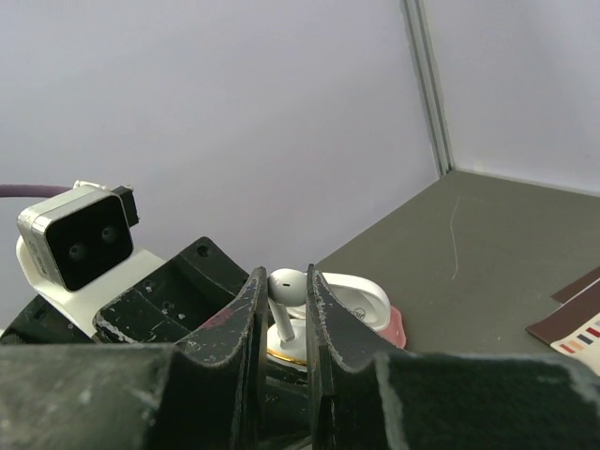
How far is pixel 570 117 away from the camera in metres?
0.589

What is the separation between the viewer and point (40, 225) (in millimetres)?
161

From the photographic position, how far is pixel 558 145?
0.629 meters

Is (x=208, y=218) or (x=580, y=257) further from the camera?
(x=208, y=218)

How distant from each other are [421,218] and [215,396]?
72.8cm

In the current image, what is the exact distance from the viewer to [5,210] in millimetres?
509

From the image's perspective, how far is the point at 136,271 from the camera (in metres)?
0.201

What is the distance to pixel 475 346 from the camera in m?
0.447

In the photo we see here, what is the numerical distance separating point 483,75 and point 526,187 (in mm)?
223

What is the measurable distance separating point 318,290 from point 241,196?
56.7 cm

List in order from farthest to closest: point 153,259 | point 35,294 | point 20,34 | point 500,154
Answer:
1. point 500,154
2. point 35,294
3. point 20,34
4. point 153,259

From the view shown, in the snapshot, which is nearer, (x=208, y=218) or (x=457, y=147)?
(x=208, y=218)

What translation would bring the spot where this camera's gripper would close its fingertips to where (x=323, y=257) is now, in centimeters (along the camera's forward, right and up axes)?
(63.8, 5.5, -4.3)

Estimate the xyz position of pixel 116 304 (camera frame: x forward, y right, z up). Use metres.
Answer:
(0.168, -0.084, -0.035)

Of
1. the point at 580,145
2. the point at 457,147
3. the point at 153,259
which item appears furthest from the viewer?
the point at 457,147

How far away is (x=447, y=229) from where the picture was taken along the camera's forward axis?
2.163 ft

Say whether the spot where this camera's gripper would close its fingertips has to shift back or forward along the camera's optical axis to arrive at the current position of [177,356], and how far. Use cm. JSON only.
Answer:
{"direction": "back", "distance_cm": 11.5}

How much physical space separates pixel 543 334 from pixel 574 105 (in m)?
0.383

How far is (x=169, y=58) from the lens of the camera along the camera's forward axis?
552 millimetres

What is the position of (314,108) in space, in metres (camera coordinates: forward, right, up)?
(0.684, 0.028, 0.223)

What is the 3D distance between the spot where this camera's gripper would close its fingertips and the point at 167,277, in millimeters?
83

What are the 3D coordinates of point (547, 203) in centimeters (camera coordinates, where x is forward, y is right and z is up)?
(61.7, 42.1, 4.1)

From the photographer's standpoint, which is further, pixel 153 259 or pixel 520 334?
pixel 520 334

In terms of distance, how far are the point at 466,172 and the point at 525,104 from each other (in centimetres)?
19.2

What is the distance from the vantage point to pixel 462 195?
734mm

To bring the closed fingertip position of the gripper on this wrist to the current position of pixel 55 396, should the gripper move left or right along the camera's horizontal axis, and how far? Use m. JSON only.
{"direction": "left", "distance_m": 0.017}

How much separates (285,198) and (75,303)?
0.543 meters
